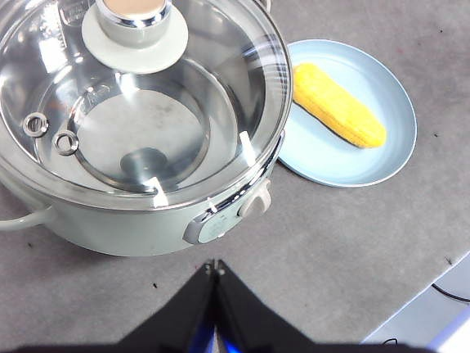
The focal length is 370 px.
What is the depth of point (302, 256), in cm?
39.0
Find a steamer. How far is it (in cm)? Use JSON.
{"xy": [123, 230], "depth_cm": 26.7}
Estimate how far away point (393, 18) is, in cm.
53.3
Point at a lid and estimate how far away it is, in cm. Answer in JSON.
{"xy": [217, 91], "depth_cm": 37.9}
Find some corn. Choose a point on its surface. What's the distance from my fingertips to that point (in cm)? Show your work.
Where the fingertips would meet: pixel (214, 272), depth ~ 13.3 cm
Corn: pixel (339, 106), depth ~ 42.5 cm
Ahead = object depth - fingertip depth = 42.5 - 13.3 = 29.2 cm
Right of the fingertips ~ 14.3 cm
Down from the fingertips ~ -13.1 cm
Distance = sqrt(ahead**2 + right**2 + down**2) = sqrt(29.2**2 + 14.3**2 + (-13.1)**2) = 35.1 cm
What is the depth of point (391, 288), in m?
0.390
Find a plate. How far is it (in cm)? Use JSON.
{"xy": [388, 156], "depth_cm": 43.9}
